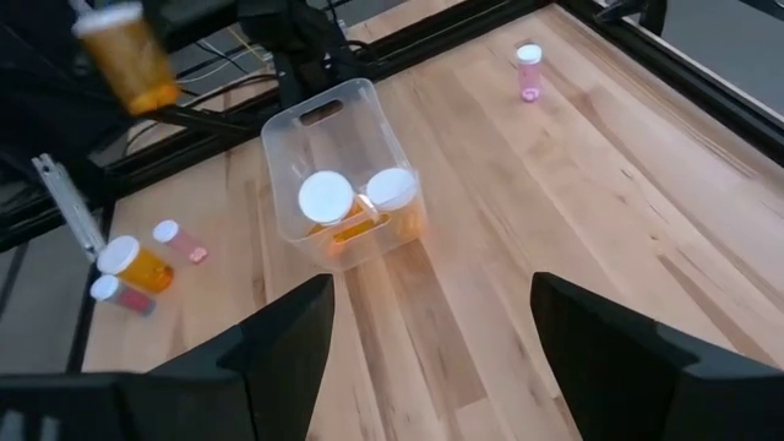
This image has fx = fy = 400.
**Shift needed to aim at the small pink bottle at (529, 53), excluding any forward motion?
[A] right by 134 millimetres, up by 75 millimetres
[B] left by 134 millimetres, down by 75 millimetres
[C] right by 134 millimetres, down by 75 millimetres
[D] left by 134 millimetres, up by 75 millimetres**
[A] right by 134 millimetres, up by 75 millimetres

**Would the tool's pointing direction hit within 50 millimetres of the white cap at (325, 190)?
[A] Yes
[B] No**
[B] No

**gripper pushed 100 millimetres where it points... still short of the white cap at (325, 190)?
[A] No
[B] Yes**
[B] Yes

**How much farther forward along the gripper's pointing direction is the small pink bottle at (529, 53) than the fingertips?
[A] 205 millimetres
[B] 383 millimetres**
[B] 383 millimetres

